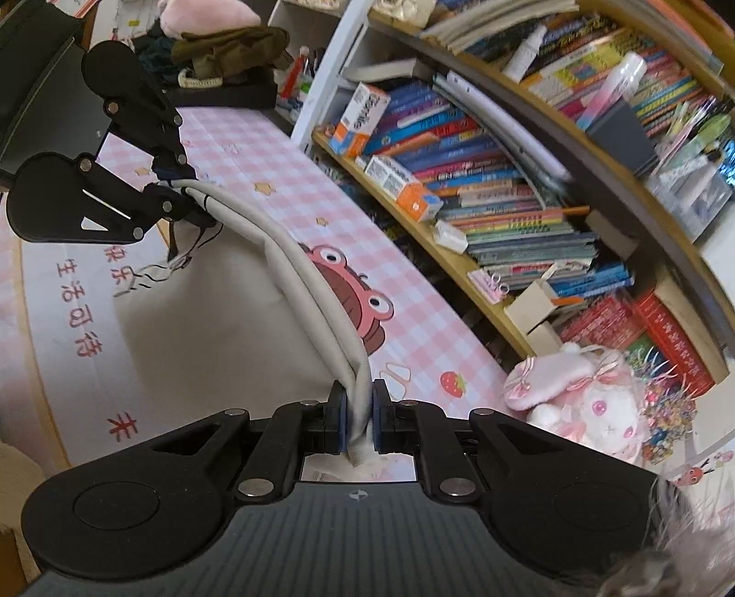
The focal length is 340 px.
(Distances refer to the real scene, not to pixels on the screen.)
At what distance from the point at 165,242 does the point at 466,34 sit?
0.476 metres

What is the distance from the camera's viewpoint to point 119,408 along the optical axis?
0.230 meters

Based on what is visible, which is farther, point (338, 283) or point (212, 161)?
point (212, 161)

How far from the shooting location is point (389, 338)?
42.0cm

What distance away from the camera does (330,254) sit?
1.565 feet

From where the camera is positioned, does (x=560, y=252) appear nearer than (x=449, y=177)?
Yes

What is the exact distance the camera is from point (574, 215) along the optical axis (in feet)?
1.466

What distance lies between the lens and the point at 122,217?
5.89 inches

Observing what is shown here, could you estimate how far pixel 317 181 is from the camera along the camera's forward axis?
0.600 metres

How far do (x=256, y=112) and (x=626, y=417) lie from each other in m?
0.926

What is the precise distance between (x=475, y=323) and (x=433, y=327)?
104mm

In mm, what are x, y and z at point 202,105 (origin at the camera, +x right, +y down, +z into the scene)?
(-348, -456, 631)

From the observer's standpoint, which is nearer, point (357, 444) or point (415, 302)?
point (357, 444)

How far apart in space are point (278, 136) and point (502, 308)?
1.852 ft

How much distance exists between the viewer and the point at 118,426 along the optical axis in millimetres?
220

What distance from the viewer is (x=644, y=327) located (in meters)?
0.382

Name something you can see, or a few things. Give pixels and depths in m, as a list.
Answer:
- pink checked mat [275,183]: 0.536 m

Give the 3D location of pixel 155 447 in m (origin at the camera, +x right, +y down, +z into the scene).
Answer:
(-0.046, 0.033, 0.064)
